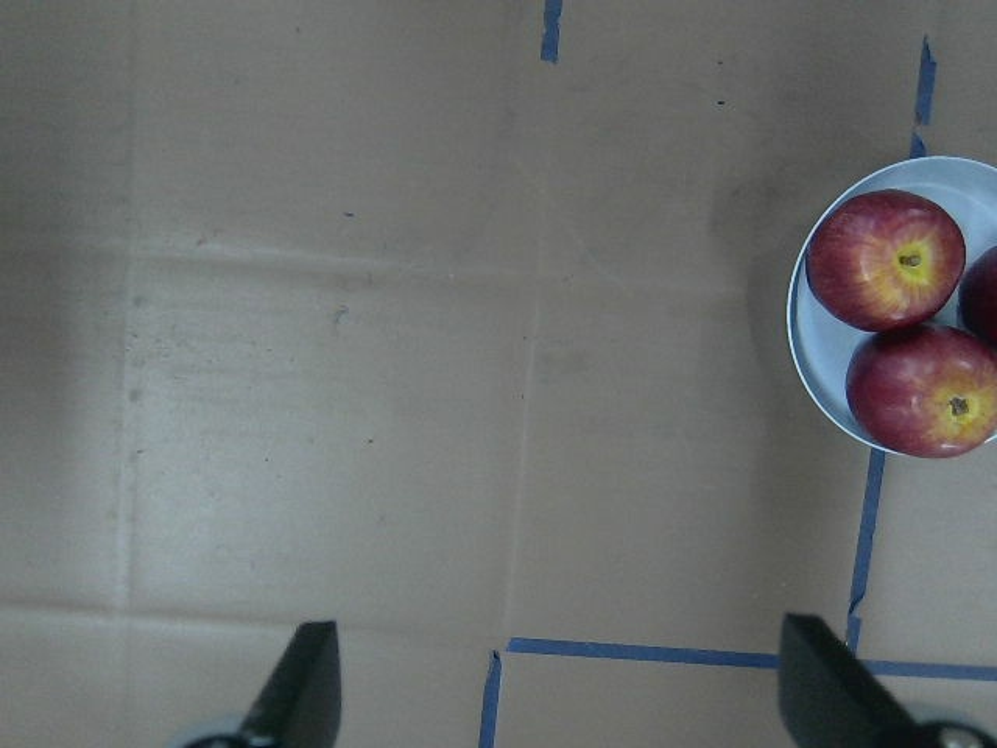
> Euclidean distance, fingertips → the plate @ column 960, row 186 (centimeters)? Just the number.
43.5
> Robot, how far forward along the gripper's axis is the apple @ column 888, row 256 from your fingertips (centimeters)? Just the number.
24.2
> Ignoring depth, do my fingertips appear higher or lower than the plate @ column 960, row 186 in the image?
lower
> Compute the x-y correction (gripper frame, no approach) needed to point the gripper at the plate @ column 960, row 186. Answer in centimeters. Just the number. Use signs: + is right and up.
27.3, 14.2
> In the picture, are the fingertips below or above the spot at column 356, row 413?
below
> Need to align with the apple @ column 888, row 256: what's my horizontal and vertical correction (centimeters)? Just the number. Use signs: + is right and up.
19.6, 9.5
